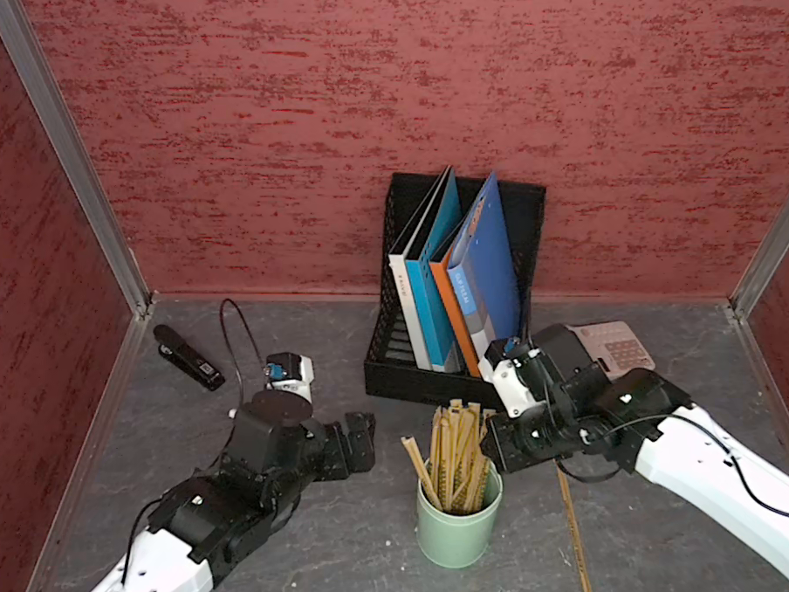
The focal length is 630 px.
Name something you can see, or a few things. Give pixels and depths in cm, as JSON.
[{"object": "black mesh file holder", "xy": [391, 362], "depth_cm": 115.4}, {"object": "teal book", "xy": [447, 219], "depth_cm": 92.5}, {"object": "black stapler", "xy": [170, 341], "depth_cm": 111.2}]
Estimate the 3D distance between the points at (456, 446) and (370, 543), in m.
0.22
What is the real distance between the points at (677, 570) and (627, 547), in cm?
7.2
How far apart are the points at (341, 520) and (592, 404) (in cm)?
50.9
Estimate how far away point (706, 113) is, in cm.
96.1
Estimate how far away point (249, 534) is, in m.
0.55
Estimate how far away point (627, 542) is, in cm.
92.5
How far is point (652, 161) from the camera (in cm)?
102.4
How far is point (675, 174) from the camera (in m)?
1.04
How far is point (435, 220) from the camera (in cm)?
90.7
